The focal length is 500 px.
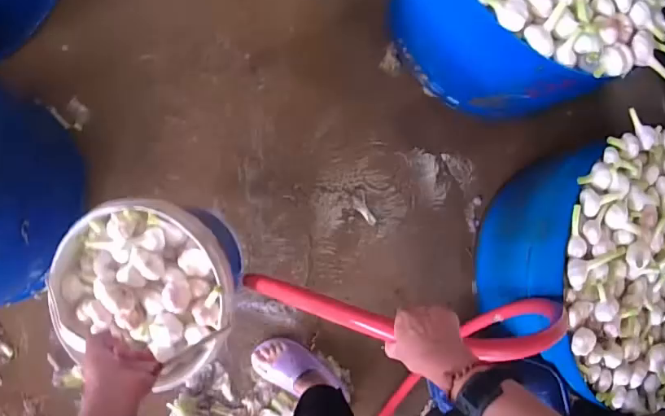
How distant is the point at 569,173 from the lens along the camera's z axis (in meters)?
1.053

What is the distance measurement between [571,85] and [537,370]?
543mm

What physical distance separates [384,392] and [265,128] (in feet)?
2.420

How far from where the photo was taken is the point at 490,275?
45.65 inches

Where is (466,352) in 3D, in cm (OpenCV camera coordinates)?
(14.3, 14.5, 48.9)

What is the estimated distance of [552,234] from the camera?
3.106 feet

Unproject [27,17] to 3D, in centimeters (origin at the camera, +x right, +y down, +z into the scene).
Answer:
(-80.5, -53.5, 110.6)

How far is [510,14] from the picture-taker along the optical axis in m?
0.801

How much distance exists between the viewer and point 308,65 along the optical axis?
4.048ft

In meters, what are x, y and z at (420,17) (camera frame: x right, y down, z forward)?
(0.220, -0.434, 1.093)

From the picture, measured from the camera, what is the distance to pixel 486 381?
43.8cm

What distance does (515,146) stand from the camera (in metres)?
1.306

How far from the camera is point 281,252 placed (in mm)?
1212

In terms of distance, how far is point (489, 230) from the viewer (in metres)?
1.201

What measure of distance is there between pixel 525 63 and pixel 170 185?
86.1 centimetres

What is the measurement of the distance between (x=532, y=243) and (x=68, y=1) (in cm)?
134.4
